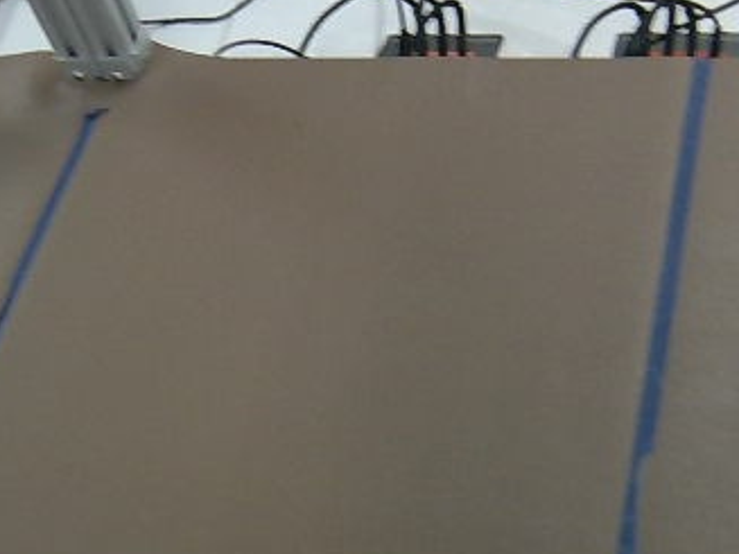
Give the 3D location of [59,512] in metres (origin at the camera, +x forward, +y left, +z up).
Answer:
(0.567, 0.174, -0.132)

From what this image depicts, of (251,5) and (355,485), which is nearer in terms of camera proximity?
(355,485)

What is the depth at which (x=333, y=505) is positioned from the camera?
54.3cm

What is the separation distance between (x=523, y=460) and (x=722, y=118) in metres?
0.245

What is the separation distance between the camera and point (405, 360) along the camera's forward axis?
587mm

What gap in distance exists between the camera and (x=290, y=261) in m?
0.640

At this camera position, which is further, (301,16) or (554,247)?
(301,16)

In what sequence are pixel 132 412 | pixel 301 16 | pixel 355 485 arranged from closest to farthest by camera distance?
pixel 355 485, pixel 132 412, pixel 301 16

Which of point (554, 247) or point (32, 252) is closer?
point (554, 247)

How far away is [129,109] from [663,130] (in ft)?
1.165

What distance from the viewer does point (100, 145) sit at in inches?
28.65

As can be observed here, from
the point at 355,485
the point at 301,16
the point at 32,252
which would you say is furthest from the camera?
the point at 301,16

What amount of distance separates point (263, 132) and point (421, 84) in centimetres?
10.8

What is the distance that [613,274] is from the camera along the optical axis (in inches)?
23.50

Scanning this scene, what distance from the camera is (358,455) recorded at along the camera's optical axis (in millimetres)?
558

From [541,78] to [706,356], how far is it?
22.0cm

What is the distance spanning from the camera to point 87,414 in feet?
1.972

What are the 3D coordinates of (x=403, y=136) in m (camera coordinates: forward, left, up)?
(0.682, -0.020, 0.088)

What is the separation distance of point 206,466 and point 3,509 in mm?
123

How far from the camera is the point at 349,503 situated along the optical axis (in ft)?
1.780

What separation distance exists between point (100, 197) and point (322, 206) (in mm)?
157

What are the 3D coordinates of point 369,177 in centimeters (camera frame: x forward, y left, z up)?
(66.8, 0.1, 6.2)

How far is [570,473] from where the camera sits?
1.751ft
